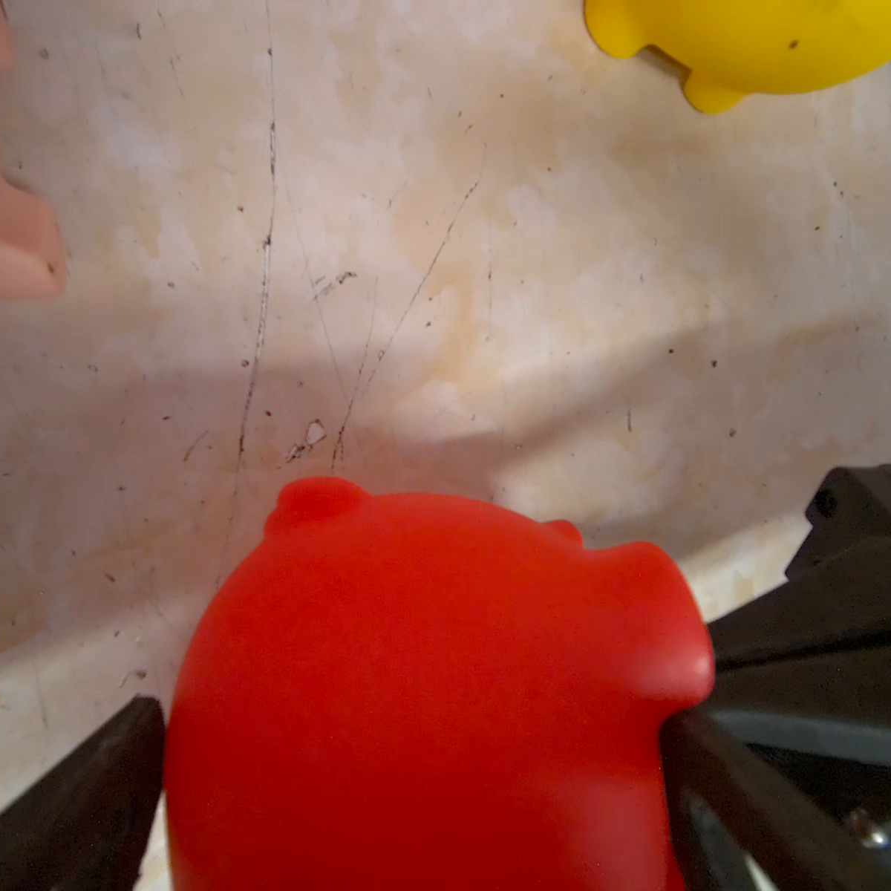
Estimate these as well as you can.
I'm aiming for the yellow piggy bank: left or right from here? Return JSON. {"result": "right"}
How far is the yellow piggy bank beyond where the jaws currently end, along the gripper axis in millimetres? Return JSON. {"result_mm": 133}
